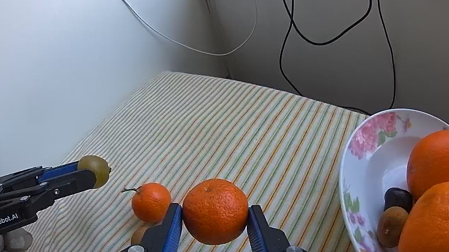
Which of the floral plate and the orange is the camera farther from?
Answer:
Probably the floral plate.
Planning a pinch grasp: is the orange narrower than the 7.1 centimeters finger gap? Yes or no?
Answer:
yes
